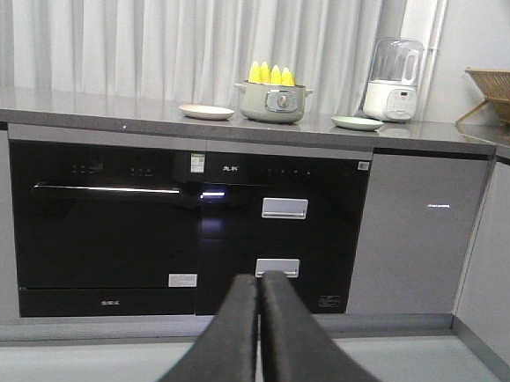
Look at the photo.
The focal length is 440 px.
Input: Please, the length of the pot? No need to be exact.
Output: 0.2 metres
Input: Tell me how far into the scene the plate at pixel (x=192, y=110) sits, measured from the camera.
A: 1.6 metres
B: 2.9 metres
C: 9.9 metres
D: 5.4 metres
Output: A
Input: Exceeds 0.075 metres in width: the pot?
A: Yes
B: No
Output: A
